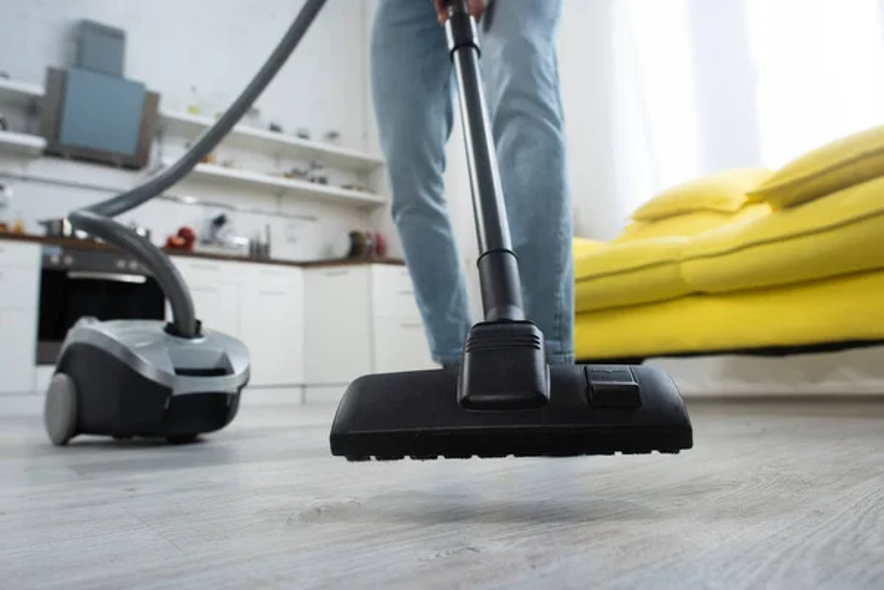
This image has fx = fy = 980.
**Determine whether the kitchen shelf located at <273, 143> is located at a distance greater than 2 metres from the camera. True or false?**
True.

**Determine whether the vacuum cleaner canister body is located at a distance greater than 4 metres from the camera. True or false?**
False.

**Determine whether the spot at pixel <621, 19> is located at a distance greater than 8 metres from the camera. True or false?**
False.

**Determine whether the spot at pixel <423, 182> is located at a distance greater than 1 metre from the camera. True or false?**
True.

**Determine whether the spot at pixel <44, 139> is located at a distance greater than 6 metres from the camera. True or false?**
False.

**Determine whether the spot at pixel <311, 311> is located at a distance greater than 6 metres from the camera. True or false?**
False.

**The kitchen shelf located at <273, 143> to the vacuum cleaner canister body located at <143, 382>, how far?**
About 2.87 metres, straight-line.

**Can you estimate how far the spot at pixel <44, 139> is from the spot at pixel <311, 311>?**
~1.22 metres

